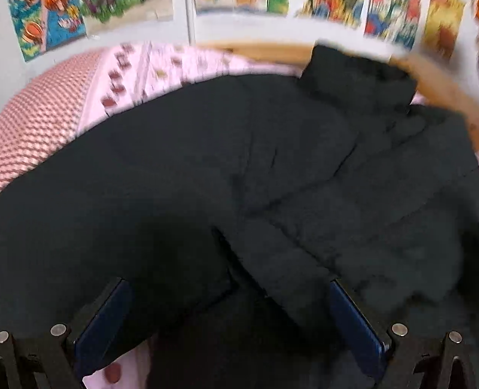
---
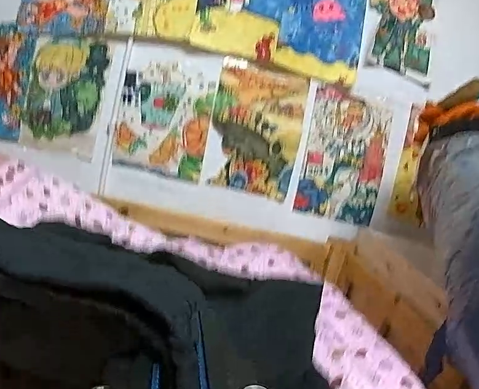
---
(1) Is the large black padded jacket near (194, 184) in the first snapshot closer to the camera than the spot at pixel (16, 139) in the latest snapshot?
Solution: yes
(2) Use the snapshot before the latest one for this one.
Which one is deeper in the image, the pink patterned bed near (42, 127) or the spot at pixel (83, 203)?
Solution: the pink patterned bed near (42, 127)
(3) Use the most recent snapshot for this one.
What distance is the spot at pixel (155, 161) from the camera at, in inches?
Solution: 41.6 inches
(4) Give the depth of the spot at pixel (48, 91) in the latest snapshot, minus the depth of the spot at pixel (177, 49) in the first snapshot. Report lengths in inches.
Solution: 26.7 inches
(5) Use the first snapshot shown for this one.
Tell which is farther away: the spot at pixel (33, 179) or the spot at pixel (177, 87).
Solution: the spot at pixel (177, 87)
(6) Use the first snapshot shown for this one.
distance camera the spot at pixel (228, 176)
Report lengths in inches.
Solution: 8.3 inches
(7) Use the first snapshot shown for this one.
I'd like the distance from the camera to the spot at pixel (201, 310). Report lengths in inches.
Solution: 5.7 inches
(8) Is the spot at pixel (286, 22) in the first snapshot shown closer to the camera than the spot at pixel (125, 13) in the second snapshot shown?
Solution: yes
